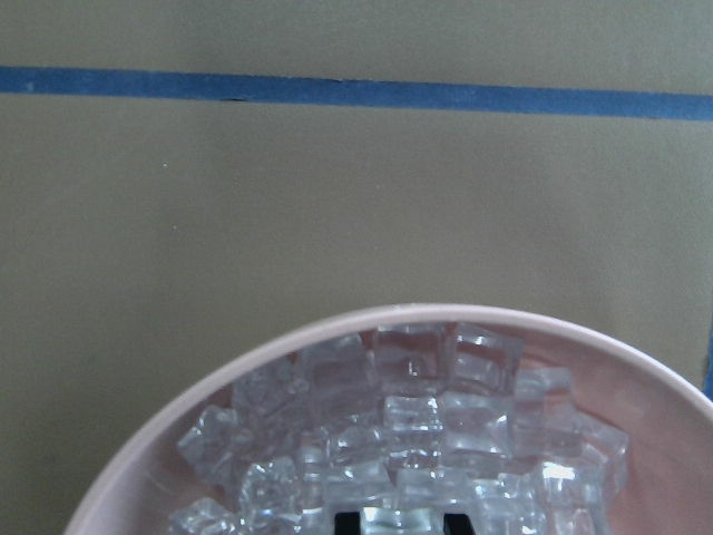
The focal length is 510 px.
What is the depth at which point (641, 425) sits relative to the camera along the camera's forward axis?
168 millimetres

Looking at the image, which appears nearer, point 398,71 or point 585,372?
point 585,372

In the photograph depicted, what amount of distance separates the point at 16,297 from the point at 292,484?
0.451 ft

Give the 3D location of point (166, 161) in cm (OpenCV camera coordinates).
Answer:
(-7.6, -4.2, 20.5)

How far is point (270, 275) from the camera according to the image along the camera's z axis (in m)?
0.213

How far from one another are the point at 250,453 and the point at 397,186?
11.5 centimetres

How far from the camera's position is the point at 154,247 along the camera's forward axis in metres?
0.210

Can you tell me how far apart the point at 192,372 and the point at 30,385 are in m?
0.067

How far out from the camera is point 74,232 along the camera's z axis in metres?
0.207

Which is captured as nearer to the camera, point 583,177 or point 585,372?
point 585,372

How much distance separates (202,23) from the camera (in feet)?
0.652

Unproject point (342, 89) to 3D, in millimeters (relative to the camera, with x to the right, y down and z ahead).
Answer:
(-6, -70, 205)

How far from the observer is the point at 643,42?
0.208 m

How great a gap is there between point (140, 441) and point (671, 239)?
0.711 ft

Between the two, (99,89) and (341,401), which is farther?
(99,89)

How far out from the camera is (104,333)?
214 millimetres

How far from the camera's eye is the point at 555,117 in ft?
0.690

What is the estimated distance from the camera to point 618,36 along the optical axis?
0.679 ft

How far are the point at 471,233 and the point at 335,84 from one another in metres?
0.082

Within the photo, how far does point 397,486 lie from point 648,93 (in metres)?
0.184

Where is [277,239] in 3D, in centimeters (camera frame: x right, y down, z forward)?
(-3.3, -1.1, 21.2)
